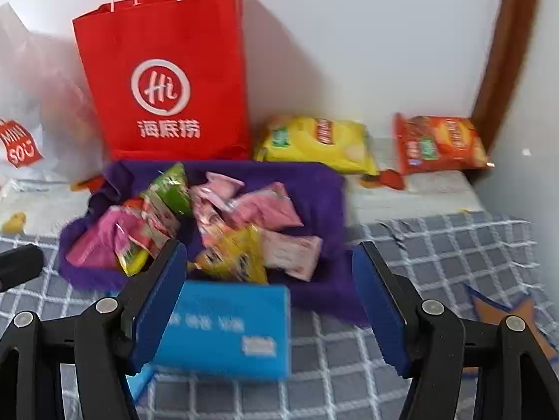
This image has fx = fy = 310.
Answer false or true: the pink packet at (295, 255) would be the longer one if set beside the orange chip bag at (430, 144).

false

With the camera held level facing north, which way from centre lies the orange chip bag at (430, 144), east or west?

east

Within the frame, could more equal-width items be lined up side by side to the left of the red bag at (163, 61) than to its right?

no

